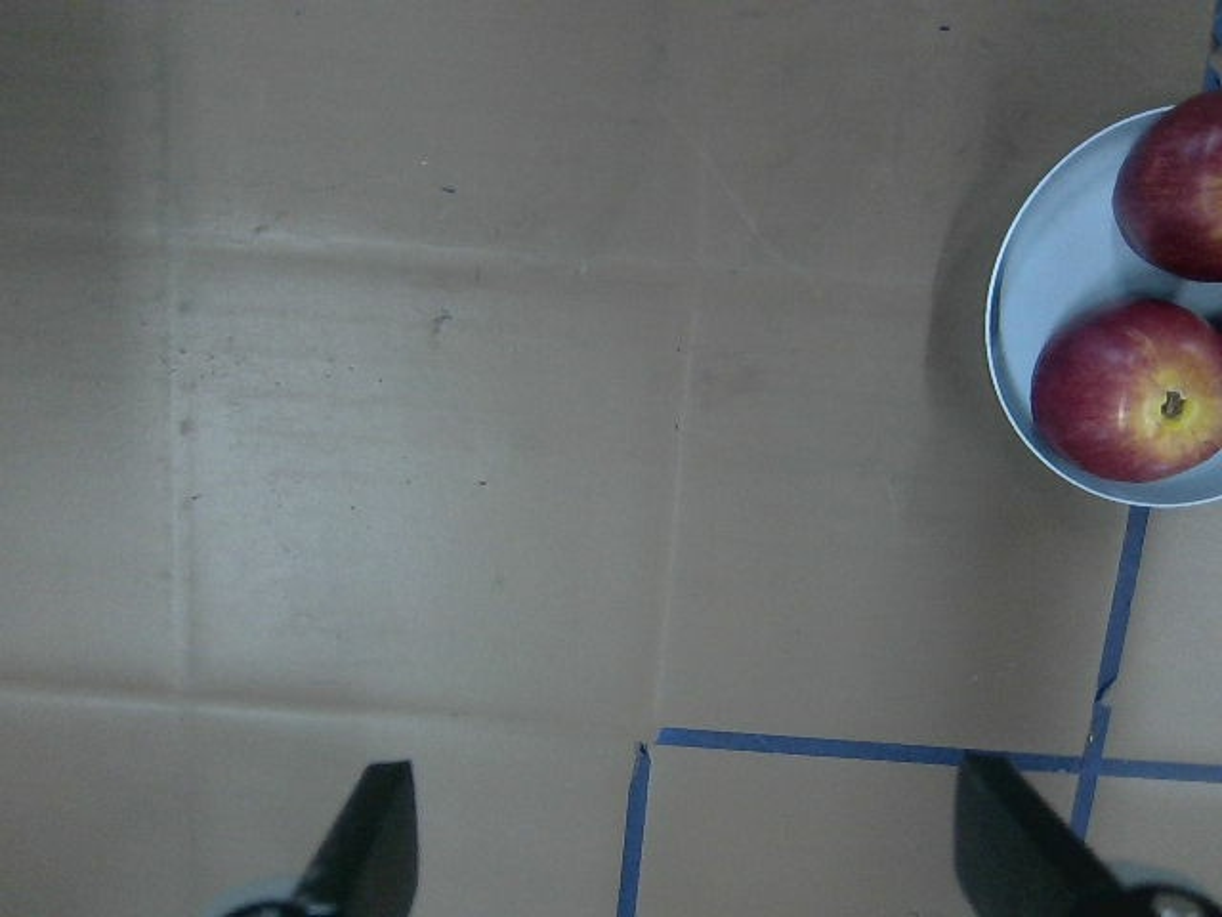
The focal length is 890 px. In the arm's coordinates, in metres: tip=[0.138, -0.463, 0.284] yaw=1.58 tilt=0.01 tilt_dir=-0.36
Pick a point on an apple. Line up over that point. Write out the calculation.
Apple: pixel (1127, 383)
Spot straight below the gripper: (645, 511)
Error right in the picture ≈ 0.197 m
Error up in the picture ≈ 0.061 m
Picture right, in the arm's axes = (cos(yaw), sin(yaw)) = (cos(1.58), sin(1.58)) = (-0.009, 1.000)
Picture up, in the arm's axes = (-sin(yaw), cos(yaw)) = (-1.000, -0.009)
Move = error right × picture right + error up × picture up = 0.197 × (-0.009, 1.000) + 0.061 × (-1.000, -0.009) = (-0.063, 0.196) m
Target = tip + move = (0.138, -0.463) + (-0.063, 0.196) = (0.075, -0.267) m
Length of the move = √((-0.063)² + 0.196²) = 0.206 m
Lined up to begin with (within 0.02 m)? 0.206 ≥ 0.02, so no
